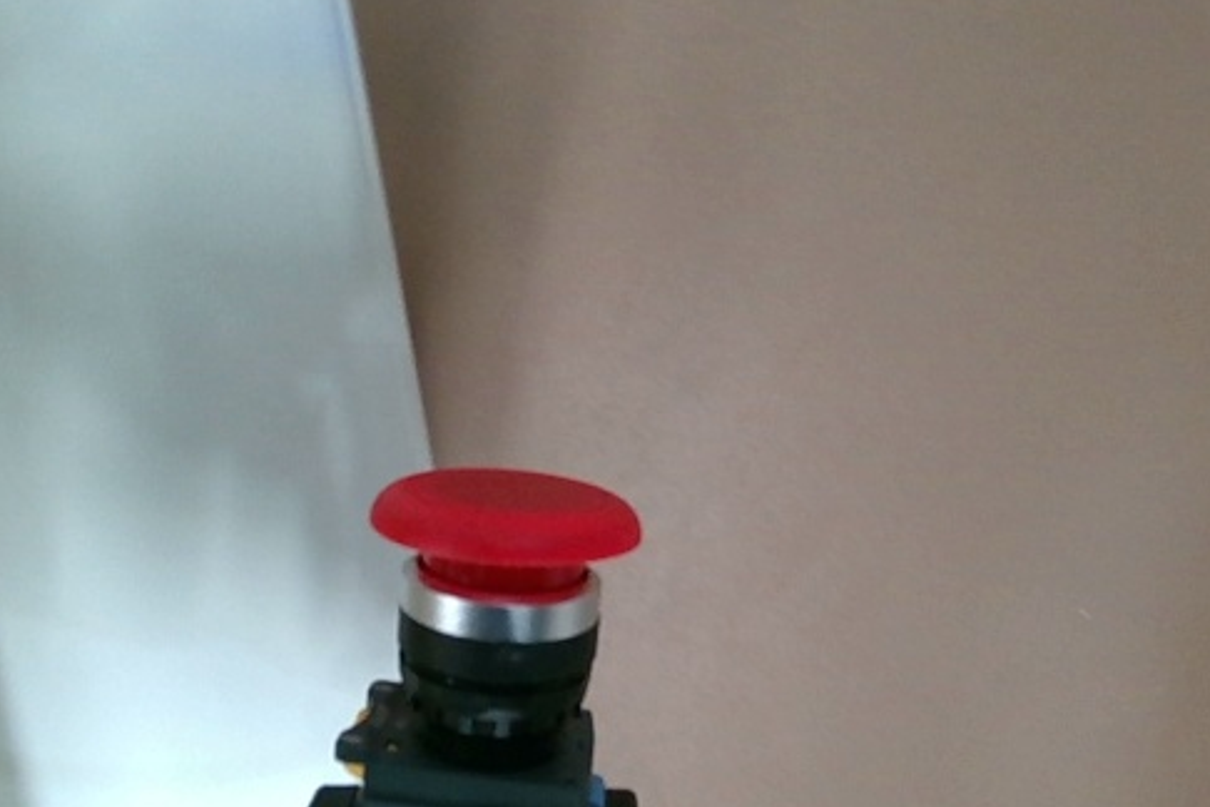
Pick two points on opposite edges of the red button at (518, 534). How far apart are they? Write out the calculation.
True span ≈ 3.6 cm
Opposite edges: (382, 534), (638, 534)
Span in pixels = 638 − 382 = 256 px
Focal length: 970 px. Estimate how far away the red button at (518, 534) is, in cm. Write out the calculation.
Depth = focal length × true span / span in pixels = 970 × 3.6 / 256 = 13.6 cm
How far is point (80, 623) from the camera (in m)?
0.22
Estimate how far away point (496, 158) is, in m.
0.34
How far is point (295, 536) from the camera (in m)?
0.22
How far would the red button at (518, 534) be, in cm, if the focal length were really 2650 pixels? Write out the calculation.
Depth = focal length × true span / span in pixels = 2650 × 3.6 / 256 = 37.3 cm
